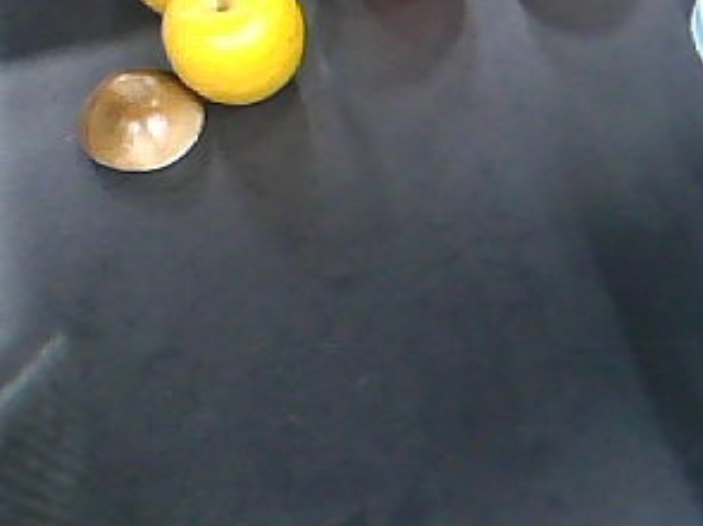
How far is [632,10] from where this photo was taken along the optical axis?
2.259 ft

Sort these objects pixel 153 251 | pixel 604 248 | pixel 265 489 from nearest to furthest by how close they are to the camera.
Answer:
pixel 265 489 < pixel 604 248 < pixel 153 251

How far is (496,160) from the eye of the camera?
64.6cm

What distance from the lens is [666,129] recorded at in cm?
63.7

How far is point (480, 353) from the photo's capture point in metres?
0.584

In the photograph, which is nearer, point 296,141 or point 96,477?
point 96,477

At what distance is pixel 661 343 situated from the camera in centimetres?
56.9

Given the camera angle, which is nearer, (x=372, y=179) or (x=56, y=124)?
(x=372, y=179)

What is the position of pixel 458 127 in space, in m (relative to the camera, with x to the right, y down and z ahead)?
(0.061, -0.077, 0.664)

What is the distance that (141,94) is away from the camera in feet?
2.237

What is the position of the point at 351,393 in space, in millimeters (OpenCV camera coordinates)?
(0, 63, 585)

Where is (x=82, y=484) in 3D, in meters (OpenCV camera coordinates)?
(-0.125, 0.102, 0.584)

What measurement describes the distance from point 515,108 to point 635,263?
0.399 feet

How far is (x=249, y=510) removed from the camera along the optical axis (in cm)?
56.2

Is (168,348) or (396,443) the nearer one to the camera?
(396,443)

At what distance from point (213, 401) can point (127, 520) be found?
66 millimetres

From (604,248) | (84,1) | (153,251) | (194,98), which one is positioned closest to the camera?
(604,248)

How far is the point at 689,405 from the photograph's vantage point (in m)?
0.550

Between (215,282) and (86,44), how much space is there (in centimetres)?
21.4

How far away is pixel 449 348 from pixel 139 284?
0.566ft

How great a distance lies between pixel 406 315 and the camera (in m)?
0.603

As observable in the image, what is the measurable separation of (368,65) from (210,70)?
0.099m

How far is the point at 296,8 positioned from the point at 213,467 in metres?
0.263
